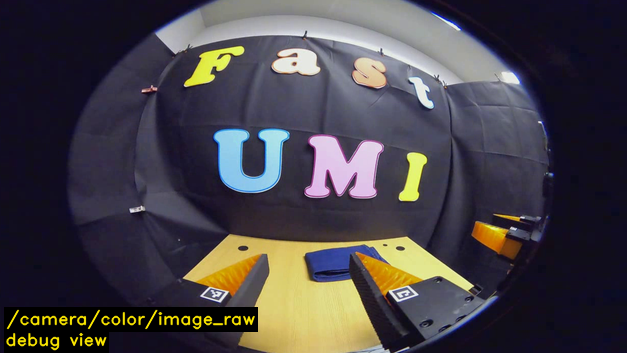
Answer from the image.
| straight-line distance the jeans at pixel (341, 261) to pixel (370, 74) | 1131 millimetres |
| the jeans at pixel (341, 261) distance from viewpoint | 623 millimetres |
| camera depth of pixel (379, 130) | 769 millimetres |
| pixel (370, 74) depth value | 731 millimetres |
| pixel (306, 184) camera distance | 763 millimetres |
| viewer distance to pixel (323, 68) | 704 millimetres |
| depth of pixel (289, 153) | 735 millimetres |
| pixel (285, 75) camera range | 687 millimetres |
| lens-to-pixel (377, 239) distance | 888 millimetres |
